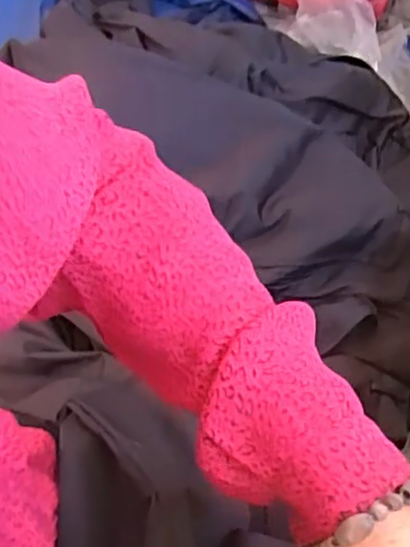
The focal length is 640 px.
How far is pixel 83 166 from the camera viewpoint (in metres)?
0.293

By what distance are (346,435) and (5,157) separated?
0.164 metres

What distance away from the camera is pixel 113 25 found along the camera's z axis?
86.0cm

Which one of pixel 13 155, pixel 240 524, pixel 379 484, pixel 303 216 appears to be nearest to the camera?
pixel 379 484

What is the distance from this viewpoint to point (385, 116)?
0.906 m

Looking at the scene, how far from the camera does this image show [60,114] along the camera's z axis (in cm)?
30.2

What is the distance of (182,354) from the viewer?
29.6 cm

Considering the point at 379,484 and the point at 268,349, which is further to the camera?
the point at 268,349

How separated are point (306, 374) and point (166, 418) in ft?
1.053

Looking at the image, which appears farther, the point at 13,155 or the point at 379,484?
the point at 13,155

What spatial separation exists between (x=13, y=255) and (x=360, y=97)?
710 millimetres

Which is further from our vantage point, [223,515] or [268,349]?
[223,515]

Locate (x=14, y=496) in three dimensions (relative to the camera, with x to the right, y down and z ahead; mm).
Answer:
(-101, 121, 346)

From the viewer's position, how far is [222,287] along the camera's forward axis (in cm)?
28.6

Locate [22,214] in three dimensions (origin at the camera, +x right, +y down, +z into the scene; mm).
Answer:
(-69, -20, 269)

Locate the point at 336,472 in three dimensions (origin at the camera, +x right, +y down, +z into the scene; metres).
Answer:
(0.051, 0.078, 0.239)

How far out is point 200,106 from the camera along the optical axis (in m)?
0.812

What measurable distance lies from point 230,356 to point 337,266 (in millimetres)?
540

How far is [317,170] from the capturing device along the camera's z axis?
80.2 cm

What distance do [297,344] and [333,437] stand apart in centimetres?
4.6

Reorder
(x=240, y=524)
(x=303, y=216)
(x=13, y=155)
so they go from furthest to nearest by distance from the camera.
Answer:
(x=303, y=216), (x=240, y=524), (x=13, y=155)

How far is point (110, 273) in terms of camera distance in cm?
30.7

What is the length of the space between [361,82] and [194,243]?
0.679 m
